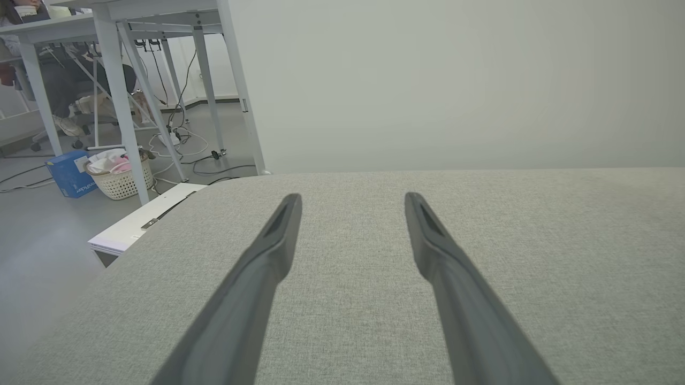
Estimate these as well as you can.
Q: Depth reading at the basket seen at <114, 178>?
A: 44.8 in
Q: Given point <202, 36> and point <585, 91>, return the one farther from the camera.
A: point <202, 36>
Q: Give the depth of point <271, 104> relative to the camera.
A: 26.8 in
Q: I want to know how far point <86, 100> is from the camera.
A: 75.3 in
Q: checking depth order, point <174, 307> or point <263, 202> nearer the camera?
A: point <174, 307>
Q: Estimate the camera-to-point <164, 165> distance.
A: 57.4 in
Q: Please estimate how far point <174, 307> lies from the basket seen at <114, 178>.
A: 48.5 in
